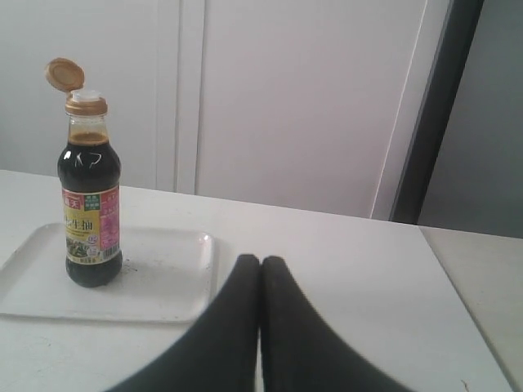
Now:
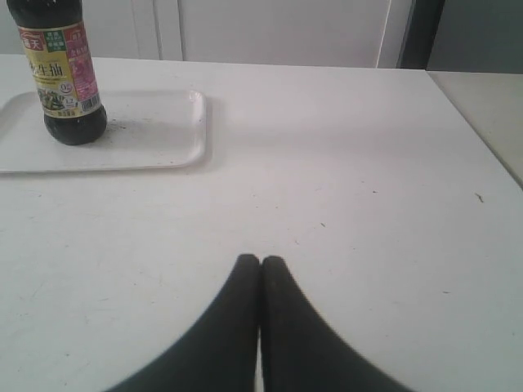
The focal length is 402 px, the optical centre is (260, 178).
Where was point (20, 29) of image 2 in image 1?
[63, 190]
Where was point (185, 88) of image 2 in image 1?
[196, 227]
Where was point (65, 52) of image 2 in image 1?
[99, 211]
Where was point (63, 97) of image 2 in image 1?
[88, 247]
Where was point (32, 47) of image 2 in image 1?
[70, 206]
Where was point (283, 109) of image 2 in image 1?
[285, 259]
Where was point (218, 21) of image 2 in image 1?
[232, 147]
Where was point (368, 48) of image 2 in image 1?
[367, 183]
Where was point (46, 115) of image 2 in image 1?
[69, 259]
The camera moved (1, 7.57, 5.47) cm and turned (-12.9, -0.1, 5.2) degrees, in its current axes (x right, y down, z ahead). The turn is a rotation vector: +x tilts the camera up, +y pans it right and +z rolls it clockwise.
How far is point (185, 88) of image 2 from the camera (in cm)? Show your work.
Same point in image 1: (196, 227)
Lens distortion: small
Corrected for the turn = (196, 227) rotated by (12.9, 0.1, -5.2) degrees = (198, 142)
Parallax in y = 142 - 88 = 54 px
Pixels from centre = 142 - 178 = -36 px
Depth = (focal length * move down - pixels from centre * move ahead) / parallax = (402 * 7.57 - (-36) * 5.47) / 54 = (3043.14 - (-196.92)) / 54 = 3240.06 / 54 = 60.0 cm
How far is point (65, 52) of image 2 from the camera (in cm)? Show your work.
Same point in image 1: (99, 211)
Lens distortion: small
Corrected for the turn = (99, 211) rotated by (12.9, 0.1, -5.2) degrees = (99, 135)
Parallax in y = 135 - 52 = 83 px
Pixels from centre = 135 - 178 = -43 px
Depth = (focal length * move down - pixels from centre * move ahead) / parallax = (402 * 7.57 - (-43) * 5.47) / 83 = (3043.14 - (-235.21)) / 83 = 3278.35 / 83 = 39.5 cm
